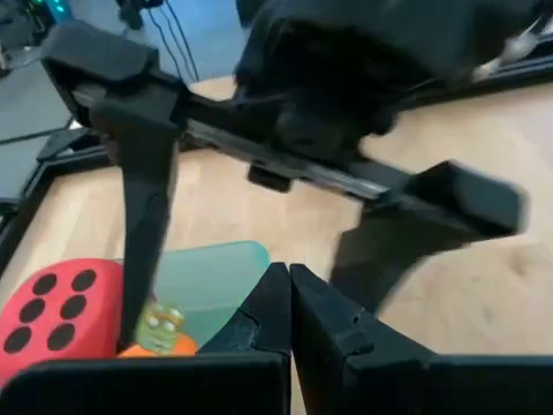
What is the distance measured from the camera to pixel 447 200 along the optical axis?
13.2cm

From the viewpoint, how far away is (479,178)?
13.3 cm

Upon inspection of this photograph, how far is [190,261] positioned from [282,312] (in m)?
0.25

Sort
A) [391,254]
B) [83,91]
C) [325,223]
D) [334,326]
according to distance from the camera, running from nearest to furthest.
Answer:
[334,326]
[83,91]
[391,254]
[325,223]

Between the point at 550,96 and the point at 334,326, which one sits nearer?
the point at 334,326

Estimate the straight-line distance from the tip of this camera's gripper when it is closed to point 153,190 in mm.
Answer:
51

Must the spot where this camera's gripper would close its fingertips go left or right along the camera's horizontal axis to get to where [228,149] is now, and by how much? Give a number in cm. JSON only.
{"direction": "left", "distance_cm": 2.2}

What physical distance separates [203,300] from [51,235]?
196mm

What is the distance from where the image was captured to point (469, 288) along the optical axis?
261 millimetres

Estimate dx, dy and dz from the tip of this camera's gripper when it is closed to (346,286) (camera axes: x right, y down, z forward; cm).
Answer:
(2.3, 0.9, 3.2)

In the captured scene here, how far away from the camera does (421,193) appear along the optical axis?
13.8cm

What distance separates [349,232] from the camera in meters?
0.16

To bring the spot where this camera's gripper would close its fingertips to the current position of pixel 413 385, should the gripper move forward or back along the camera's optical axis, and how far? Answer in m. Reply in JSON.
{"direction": "back", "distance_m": 0.070}

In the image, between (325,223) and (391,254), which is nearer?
(391,254)

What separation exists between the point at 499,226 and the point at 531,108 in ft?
1.02

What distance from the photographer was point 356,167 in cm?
14.6

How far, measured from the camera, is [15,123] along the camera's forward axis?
7.567 ft

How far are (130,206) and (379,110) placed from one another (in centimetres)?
9.1

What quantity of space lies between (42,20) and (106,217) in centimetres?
409.7

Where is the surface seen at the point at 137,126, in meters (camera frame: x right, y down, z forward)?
(-0.043, -0.025, 0.114)

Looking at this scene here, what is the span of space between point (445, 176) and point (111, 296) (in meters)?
0.18

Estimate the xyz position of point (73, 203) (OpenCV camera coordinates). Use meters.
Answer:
(-0.223, -0.004, 0.393)

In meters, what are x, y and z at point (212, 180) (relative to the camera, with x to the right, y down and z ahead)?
(-0.067, -0.028, 0.383)

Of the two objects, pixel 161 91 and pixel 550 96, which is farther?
pixel 550 96

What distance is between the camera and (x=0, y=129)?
2296mm

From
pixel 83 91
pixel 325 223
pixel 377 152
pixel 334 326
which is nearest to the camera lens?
pixel 334 326

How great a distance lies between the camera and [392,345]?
62 mm
